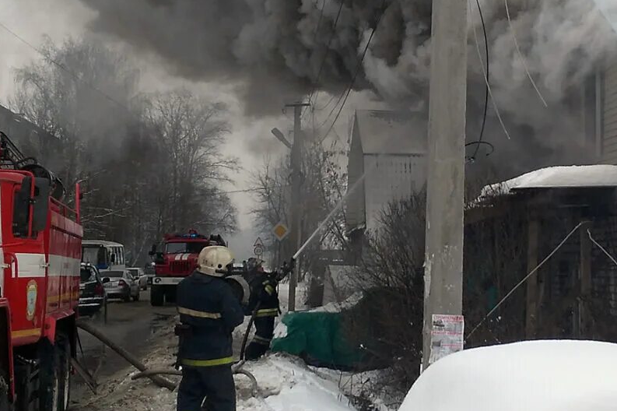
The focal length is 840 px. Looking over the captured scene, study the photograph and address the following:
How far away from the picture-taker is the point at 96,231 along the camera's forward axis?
38.2 meters

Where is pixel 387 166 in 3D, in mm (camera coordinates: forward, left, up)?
(19935, -1892, 937)

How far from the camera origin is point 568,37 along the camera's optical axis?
10.9 m

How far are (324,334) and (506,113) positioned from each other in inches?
163

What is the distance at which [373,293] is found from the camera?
10831 millimetres

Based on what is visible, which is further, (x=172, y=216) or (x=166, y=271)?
(x=172, y=216)

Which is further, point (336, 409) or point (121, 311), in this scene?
point (121, 311)

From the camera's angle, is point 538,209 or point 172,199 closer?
point 538,209

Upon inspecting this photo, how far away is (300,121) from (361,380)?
1354 centimetres

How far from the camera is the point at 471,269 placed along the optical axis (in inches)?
402

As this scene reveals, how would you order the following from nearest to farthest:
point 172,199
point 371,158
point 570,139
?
point 570,139 < point 371,158 < point 172,199

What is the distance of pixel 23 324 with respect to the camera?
6.70 meters

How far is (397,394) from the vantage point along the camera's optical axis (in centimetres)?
1037

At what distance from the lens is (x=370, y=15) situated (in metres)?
13.2

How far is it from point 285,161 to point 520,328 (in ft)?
119

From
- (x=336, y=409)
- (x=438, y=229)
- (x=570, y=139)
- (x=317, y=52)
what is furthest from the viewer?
(x=317, y=52)

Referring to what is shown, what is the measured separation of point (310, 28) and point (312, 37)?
0.17 m

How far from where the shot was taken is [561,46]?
11.0 metres

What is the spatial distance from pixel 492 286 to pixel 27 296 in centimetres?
549

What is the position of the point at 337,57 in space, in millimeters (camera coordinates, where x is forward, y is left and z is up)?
(14291, -496, 2519)

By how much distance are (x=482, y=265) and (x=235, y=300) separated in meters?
4.21

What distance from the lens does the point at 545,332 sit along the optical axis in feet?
32.3

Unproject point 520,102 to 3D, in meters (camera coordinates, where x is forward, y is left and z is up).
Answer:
(11.85, -3.03, 1.47)
